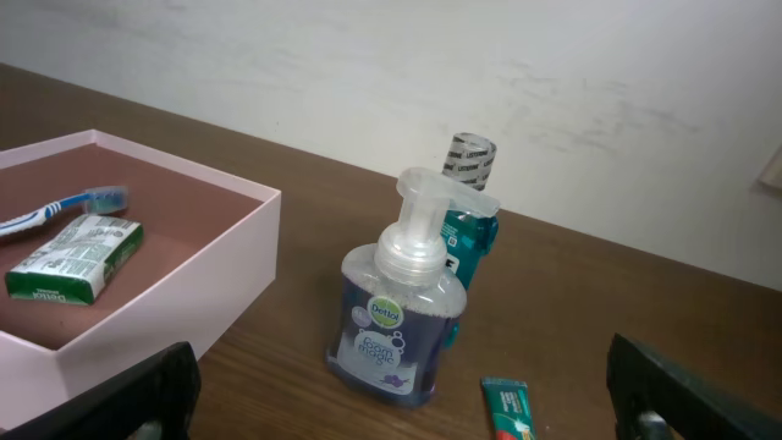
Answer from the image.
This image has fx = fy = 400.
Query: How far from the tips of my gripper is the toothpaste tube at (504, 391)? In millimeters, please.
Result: 242 millimeters
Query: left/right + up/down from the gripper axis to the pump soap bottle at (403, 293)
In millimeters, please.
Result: 9 millimeters to the right, 68 millimeters down
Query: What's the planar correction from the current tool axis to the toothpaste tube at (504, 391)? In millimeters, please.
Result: 87 millimeters to the right, 172 millimeters down
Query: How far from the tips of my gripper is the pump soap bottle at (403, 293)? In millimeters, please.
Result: 143 millimeters
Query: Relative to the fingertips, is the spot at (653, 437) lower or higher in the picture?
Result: lower
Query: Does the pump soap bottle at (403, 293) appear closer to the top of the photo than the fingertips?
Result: yes
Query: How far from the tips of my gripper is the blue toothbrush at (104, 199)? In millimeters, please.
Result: 367 millimeters
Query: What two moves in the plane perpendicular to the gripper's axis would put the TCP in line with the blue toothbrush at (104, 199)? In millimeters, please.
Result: 257 millimeters to the left, 60 millimeters down
